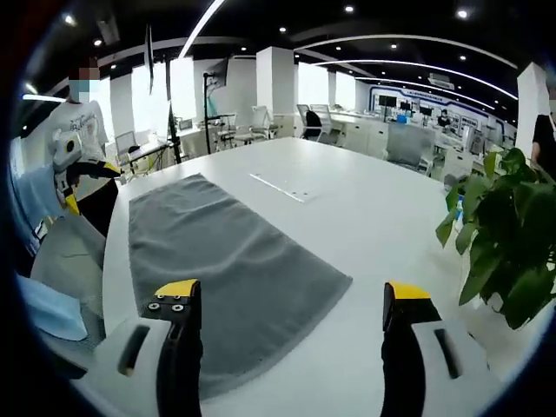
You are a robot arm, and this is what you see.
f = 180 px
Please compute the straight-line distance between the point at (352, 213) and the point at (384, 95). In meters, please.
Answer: 6.35
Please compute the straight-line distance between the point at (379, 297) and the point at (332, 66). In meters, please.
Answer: 7.51
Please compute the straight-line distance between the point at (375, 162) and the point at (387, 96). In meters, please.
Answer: 5.77
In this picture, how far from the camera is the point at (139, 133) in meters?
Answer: 3.02
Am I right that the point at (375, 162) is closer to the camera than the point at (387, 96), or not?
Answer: Yep.
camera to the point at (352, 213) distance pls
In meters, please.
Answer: 0.45
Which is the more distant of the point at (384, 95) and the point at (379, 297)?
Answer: point at (384, 95)
